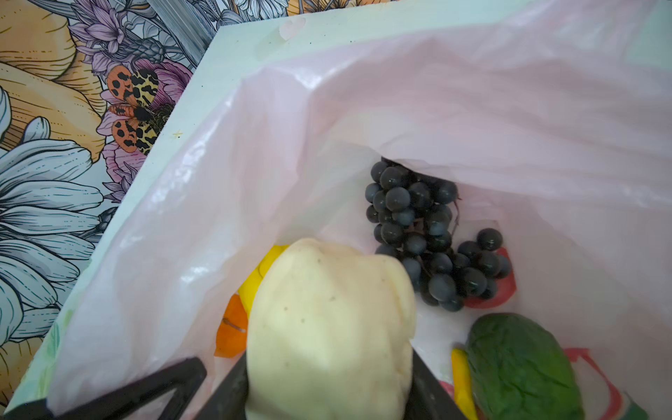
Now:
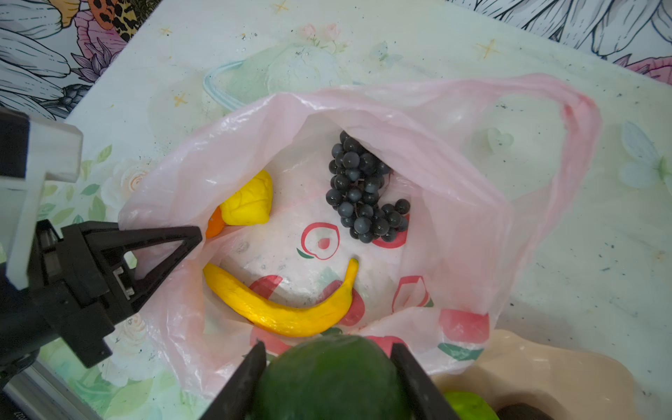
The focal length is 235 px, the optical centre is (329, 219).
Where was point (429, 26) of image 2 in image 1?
[440, 23]
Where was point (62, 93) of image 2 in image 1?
[98, 221]
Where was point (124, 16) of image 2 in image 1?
[145, 136]
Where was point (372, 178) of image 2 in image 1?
[433, 214]
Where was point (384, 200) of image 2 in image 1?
[458, 238]
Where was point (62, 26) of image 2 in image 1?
[92, 162]
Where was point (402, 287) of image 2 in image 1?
hidden
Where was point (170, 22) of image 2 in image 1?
[181, 125]
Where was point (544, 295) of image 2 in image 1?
out of view
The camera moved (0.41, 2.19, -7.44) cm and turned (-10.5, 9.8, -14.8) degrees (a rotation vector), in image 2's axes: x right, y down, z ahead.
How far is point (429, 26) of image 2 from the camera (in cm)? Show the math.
Same point in image 1: (440, 23)
Lens distortion: small, but non-square pixels can throw off triangulation
Depth by eye: about 36.4 cm
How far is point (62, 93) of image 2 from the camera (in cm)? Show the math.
Same point in image 1: (98, 221)
Lens distortion: small, but non-square pixels can throw off triangulation
Depth by eye: about 39.3 cm
